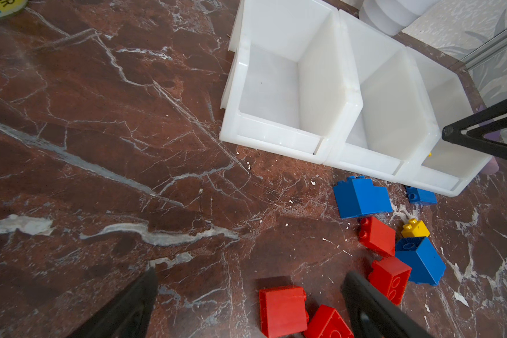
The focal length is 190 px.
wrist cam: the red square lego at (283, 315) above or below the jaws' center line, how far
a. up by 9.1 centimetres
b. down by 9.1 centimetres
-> b
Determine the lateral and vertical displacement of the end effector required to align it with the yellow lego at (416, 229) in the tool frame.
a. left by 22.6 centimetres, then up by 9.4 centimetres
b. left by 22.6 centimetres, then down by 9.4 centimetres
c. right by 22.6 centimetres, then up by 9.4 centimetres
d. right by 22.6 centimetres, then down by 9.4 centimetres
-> d
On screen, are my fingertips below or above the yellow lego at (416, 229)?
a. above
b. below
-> b
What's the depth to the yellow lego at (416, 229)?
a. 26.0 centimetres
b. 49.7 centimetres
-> a
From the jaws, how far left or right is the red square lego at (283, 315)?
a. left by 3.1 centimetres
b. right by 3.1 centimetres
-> b
